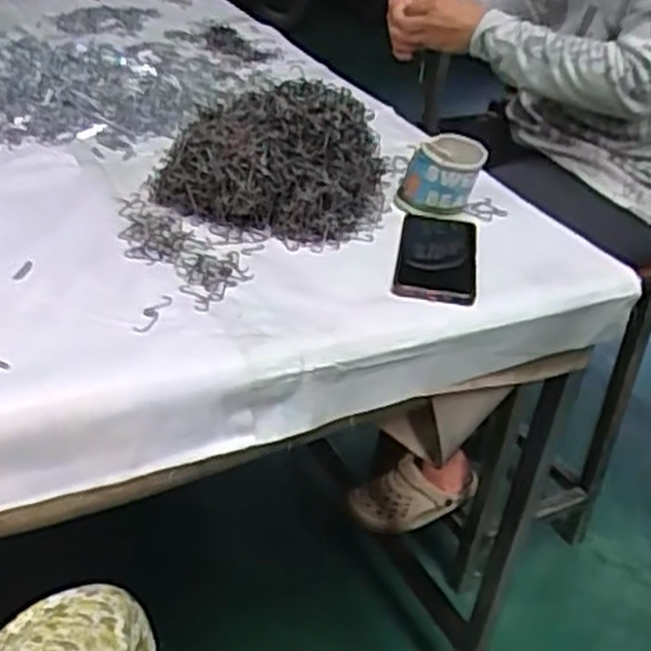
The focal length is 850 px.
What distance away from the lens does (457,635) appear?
135.2 centimetres

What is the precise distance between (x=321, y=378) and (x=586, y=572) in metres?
1.135

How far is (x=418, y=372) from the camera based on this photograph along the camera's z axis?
0.805 meters

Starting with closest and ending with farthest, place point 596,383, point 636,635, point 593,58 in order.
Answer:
point 593,58 → point 636,635 → point 596,383

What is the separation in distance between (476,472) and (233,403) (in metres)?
0.885

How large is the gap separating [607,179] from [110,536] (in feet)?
3.095

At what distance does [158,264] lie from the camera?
82.7cm

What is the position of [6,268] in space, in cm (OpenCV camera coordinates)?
(-29.7, -5.3, 79.1)

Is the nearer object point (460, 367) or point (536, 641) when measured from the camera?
point (460, 367)

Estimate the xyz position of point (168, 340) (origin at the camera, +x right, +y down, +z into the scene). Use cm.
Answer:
(-13.1, 1.3, 71.2)

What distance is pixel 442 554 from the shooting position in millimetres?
1554

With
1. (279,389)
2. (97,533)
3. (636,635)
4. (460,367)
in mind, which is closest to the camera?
(279,389)

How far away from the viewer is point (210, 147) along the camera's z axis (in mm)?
868

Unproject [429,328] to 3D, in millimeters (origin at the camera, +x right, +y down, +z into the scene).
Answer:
(97, 3, 798)

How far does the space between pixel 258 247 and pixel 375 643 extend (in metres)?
0.797

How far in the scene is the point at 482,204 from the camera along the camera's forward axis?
40.43 inches

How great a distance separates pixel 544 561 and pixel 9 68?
4.202ft

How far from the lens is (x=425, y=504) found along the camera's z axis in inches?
57.67

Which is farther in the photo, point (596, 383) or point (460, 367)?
point (596, 383)

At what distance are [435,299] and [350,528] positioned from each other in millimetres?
740

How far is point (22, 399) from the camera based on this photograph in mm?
645

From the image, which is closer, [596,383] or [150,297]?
[150,297]

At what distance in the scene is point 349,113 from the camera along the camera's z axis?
0.876 meters
